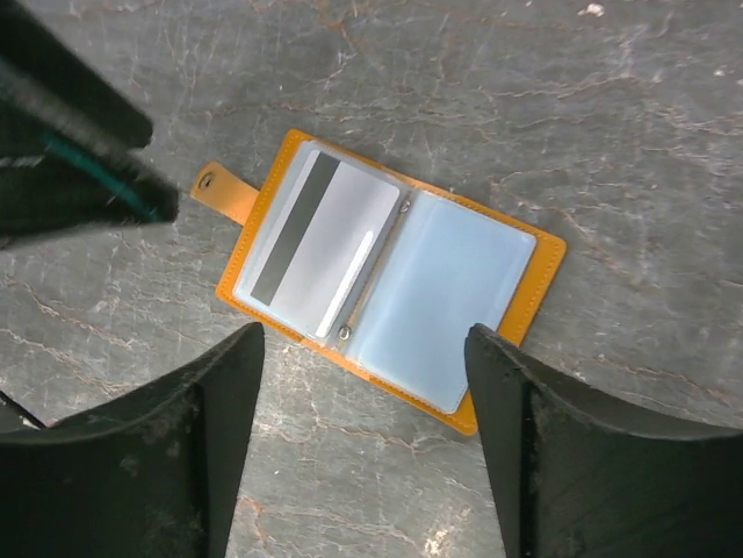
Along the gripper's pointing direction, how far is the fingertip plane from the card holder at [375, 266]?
The card holder at [375, 266] is 72 mm ahead.
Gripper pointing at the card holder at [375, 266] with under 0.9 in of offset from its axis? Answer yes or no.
no
